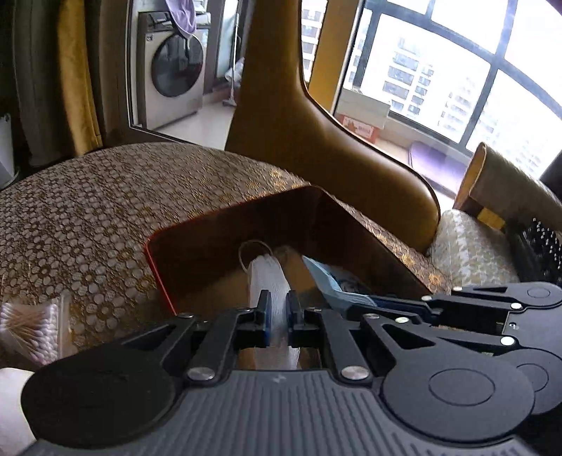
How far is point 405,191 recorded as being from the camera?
1.850 ft

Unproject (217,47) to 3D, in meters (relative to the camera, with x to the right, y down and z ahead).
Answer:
(-0.500, -1.507, 1.705)

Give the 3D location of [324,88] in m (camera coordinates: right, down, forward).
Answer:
(0.146, -0.458, 0.733)

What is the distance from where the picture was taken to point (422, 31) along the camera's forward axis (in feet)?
4.551

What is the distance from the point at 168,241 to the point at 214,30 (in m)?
2.104

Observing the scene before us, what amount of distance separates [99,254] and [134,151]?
22.1cm

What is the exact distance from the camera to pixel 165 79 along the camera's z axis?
1.349 metres

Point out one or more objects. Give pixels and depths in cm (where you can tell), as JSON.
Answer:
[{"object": "white face mask", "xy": [267, 277]}, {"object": "hairbrush", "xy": [537, 245]}, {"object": "tan leather chair", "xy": [315, 133], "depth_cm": 58.7}, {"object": "red shiny box", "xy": [159, 267]}]

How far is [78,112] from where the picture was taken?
95.5 cm

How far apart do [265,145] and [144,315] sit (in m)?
0.546

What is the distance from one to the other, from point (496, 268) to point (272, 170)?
48.1 cm

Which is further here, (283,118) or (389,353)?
(283,118)

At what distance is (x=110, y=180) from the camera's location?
315 mm

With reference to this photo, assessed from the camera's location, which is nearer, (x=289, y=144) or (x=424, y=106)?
(x=289, y=144)

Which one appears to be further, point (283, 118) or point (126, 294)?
point (283, 118)

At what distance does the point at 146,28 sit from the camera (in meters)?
0.971

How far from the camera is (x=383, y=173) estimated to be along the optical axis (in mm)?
569

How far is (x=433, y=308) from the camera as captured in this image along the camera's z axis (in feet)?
0.439
